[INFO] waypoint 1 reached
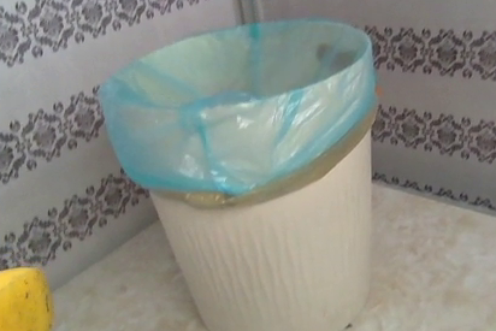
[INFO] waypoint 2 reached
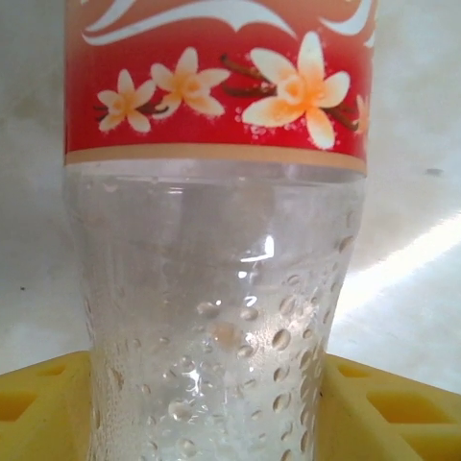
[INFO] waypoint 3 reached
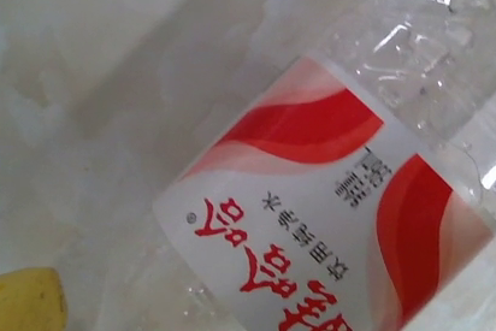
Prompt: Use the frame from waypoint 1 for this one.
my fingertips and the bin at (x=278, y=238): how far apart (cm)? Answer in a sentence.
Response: I'd put it at 33.3 centimetres.

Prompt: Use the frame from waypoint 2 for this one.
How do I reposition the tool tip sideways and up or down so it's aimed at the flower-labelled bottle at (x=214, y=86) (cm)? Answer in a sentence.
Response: Jog 0.2 centimetres to the right and 6.7 centimetres up.

